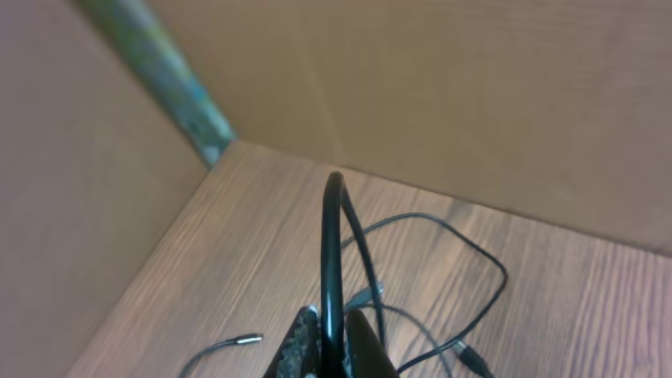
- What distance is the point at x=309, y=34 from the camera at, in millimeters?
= 375
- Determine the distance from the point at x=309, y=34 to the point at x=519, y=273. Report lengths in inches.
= 13.5
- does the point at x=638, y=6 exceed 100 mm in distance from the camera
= yes
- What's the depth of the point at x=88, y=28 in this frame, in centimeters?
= 42.1
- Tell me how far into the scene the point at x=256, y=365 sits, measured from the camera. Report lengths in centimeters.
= 45.9
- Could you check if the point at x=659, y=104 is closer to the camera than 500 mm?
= yes
